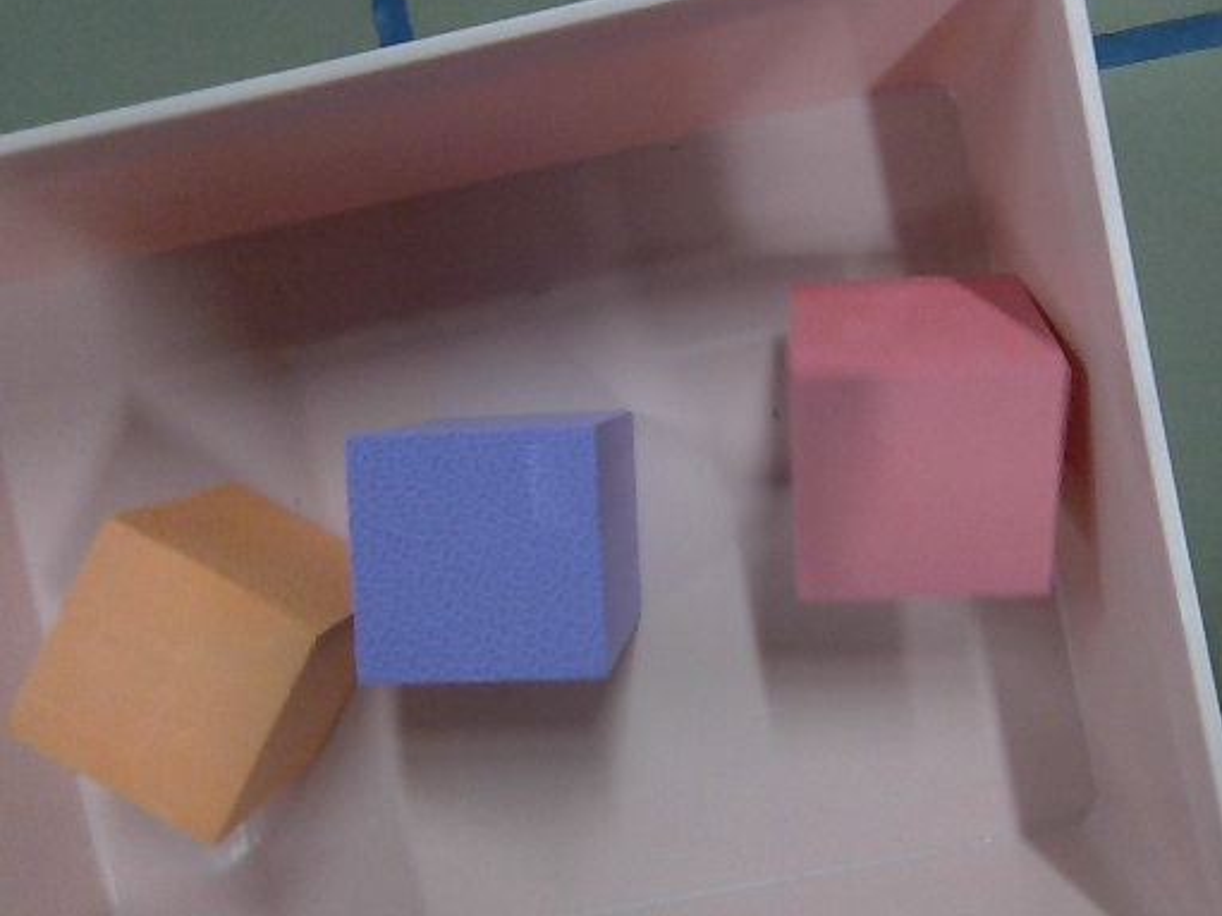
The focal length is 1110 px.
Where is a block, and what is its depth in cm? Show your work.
Position in the image: (194, 675)
Opposite edges: (127, 799), (279, 508)
Span in pixels = sqrt((279 - 127)^2 + (799 - 508)^2) = 328 px
Actual span: about 8.4 cm
Depth = focal length * actual span / span in pixels = 1110 * 8.4 / 328 = 28.4 cm
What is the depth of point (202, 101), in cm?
22.7
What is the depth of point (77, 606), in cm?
27.5
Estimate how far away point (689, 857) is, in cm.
33.2
